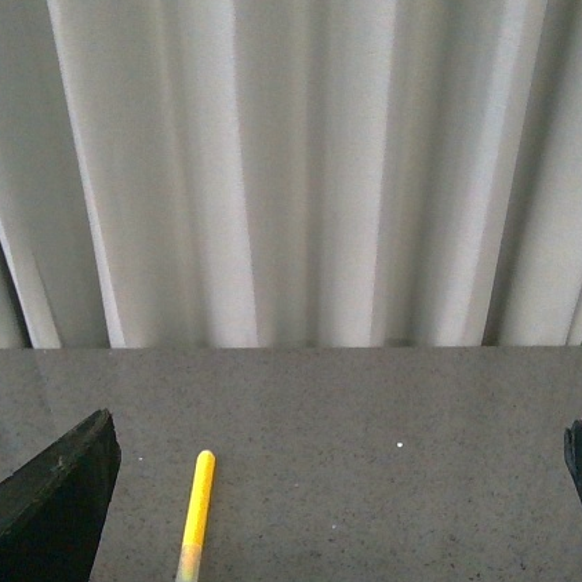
How far forward along the gripper's axis does the yellow marker at 197,512 sit relative to the gripper's fingertips? Tell me briefly. -> 0.222 metres along the approach axis.
The yellow marker at 197,512: lateral and vertical shift needed to align the TCP? Answer in a sentence. -> Move the gripper 0.082 metres to the left and 0.294 metres down.
